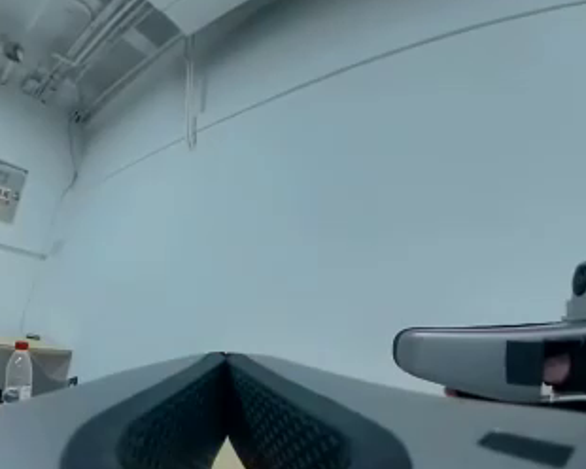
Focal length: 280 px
Is the spot at (407, 48) further away from the camera than the spot at (121, 44)?

No.

which is deeper the spot at (76, 277) or the spot at (67, 218)
Tell me briefly.

Looks like the spot at (67, 218).

the depth at the spot at (118, 144)? Tell me briefly.

Estimated at 6.7 feet.

How far does the spot at (76, 318) lie from the point of view of this shot? Tell me briefly.

Close to 5.6 feet.

Tell me how far into the scene the spot at (8, 269) sits, measured from the camera. Tell me briefly.

Maybe 5.7 feet.

How far from the spot at (121, 44) is the spot at (76, 277)? Tell me briefly.

Close to 6.8 feet.

